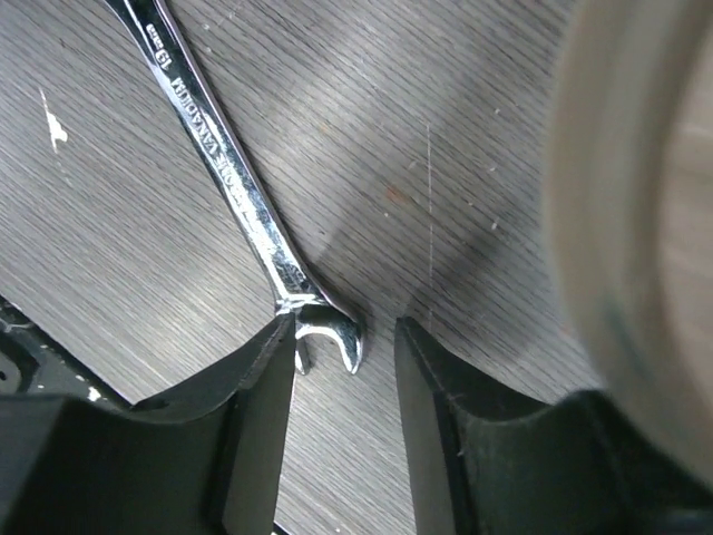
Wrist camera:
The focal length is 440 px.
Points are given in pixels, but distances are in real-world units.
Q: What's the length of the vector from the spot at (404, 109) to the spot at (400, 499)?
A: ~15.0 centimetres
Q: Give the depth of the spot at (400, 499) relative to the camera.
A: ~17.9 centimetres
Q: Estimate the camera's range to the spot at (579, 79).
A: ~11.1 centimetres
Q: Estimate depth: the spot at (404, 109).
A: ~12.6 centimetres
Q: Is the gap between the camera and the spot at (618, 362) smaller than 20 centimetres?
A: yep
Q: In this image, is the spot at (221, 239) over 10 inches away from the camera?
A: nope
